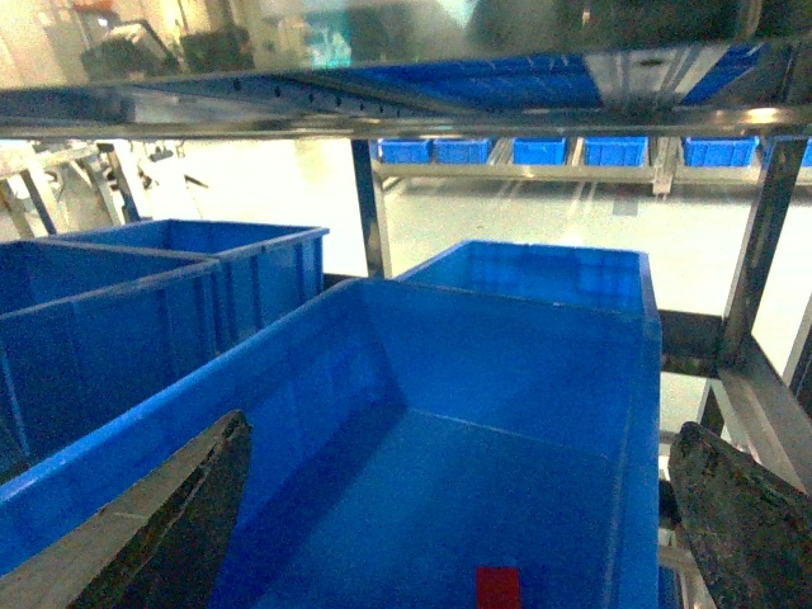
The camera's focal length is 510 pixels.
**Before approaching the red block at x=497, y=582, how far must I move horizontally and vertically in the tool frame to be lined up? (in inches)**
right 1.9 in, down 11.0 in

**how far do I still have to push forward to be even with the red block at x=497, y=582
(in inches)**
5.7 in

